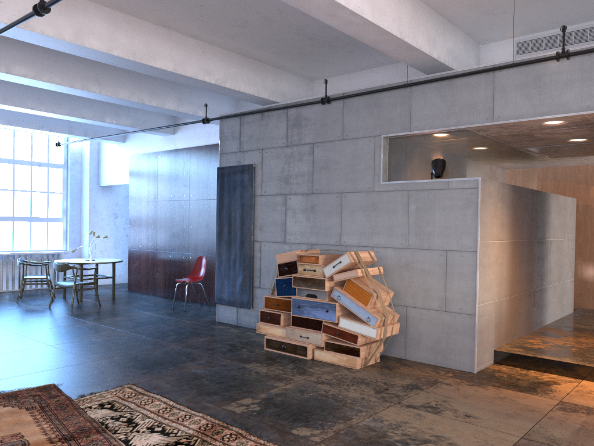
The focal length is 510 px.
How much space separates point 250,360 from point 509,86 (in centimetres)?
416

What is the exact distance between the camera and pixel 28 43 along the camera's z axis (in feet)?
22.2

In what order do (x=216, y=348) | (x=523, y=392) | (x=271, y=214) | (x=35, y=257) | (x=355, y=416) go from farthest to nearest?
(x=35, y=257) → (x=271, y=214) → (x=216, y=348) → (x=523, y=392) → (x=355, y=416)

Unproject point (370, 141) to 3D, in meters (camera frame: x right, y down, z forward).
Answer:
(0.65, -1.17, 6.51)

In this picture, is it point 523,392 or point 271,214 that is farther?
point 271,214

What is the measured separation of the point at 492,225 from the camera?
5.93 metres

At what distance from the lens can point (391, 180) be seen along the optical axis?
6.43 m

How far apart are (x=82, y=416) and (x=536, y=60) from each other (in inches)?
207

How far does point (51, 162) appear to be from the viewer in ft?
41.1

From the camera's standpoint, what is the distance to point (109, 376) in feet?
17.3

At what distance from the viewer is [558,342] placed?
649cm

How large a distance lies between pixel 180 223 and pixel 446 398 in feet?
24.3

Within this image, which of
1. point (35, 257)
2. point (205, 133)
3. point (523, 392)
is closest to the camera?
point (523, 392)

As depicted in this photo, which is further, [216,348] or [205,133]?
[205,133]

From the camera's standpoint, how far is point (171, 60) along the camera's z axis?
6371 millimetres

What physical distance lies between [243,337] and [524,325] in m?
3.86

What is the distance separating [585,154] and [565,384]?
380cm

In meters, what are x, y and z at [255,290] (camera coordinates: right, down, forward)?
(-0.96, 0.85, 7.83)

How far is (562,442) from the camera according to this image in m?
3.84

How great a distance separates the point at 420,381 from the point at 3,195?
422 inches

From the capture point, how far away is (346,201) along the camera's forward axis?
675cm

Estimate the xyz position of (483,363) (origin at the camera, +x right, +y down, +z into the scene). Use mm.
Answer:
(1865, 1465, 5816)

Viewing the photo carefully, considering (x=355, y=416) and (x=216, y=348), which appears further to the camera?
(x=216, y=348)
